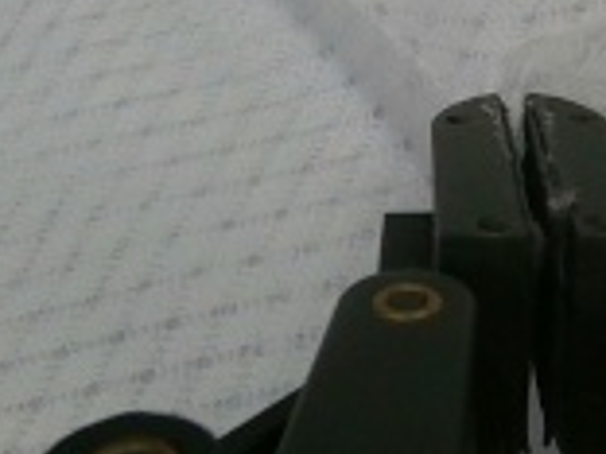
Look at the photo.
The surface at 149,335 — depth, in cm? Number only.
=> 12.5
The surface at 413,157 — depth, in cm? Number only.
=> 12.7
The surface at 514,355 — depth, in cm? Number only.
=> 7.7
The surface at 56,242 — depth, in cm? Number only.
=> 14.4
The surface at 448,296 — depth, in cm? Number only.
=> 7.1
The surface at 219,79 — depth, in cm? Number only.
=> 15.1
